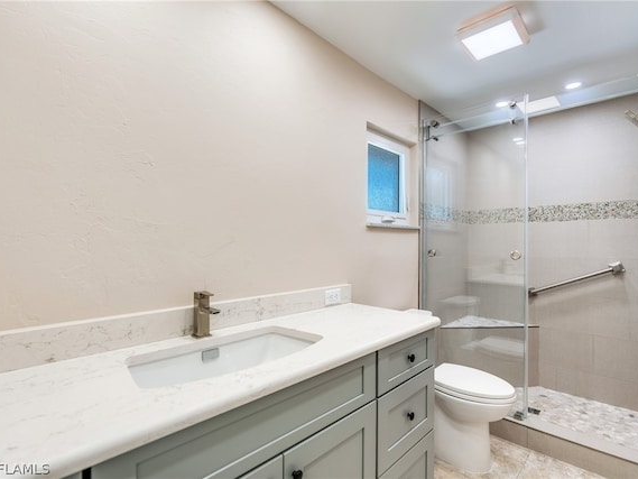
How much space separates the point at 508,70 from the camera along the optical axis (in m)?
2.08

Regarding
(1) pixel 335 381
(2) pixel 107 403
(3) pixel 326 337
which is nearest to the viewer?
(2) pixel 107 403

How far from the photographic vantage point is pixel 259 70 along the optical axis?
1481 millimetres

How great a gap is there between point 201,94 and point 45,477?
120 centimetres

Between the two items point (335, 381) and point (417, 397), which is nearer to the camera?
point (335, 381)

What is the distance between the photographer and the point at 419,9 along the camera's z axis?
157cm

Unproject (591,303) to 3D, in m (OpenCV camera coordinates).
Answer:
(2.11, 0.49, 2.49)

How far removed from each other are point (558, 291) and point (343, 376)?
2.46m

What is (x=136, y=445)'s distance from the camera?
1.97ft

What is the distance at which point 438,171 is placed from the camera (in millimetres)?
2595

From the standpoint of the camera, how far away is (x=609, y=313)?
2.41 meters

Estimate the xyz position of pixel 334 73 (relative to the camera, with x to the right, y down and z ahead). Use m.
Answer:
(0.09, -0.94, 1.86)

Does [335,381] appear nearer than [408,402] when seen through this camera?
Yes

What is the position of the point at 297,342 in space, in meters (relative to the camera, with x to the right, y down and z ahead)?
(-0.08, 0.40, 1.28)

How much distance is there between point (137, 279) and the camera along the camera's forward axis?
1.12 m

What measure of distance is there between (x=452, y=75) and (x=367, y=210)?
107 cm

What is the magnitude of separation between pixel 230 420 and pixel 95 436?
26 centimetres

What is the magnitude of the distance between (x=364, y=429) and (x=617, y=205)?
260 centimetres

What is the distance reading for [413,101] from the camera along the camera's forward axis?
2475 millimetres

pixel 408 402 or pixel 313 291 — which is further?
pixel 313 291

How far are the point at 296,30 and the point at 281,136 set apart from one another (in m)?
0.57

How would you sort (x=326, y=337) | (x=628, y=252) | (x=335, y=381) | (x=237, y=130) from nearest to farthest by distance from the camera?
(x=335, y=381) → (x=326, y=337) → (x=237, y=130) → (x=628, y=252)

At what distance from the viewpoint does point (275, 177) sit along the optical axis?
1.54 meters
